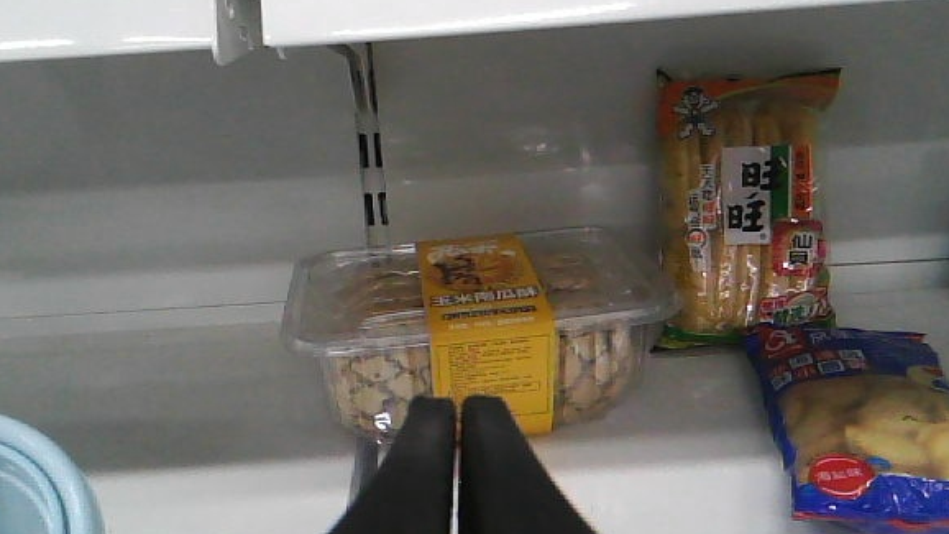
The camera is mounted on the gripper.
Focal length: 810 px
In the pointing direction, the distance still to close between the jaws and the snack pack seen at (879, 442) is twenty-five centimetres.
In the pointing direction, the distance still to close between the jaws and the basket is thirteen centimetres.
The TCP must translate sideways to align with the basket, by sixteen centimetres to the left.
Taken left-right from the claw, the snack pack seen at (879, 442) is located twenty-two centimetres to the right.
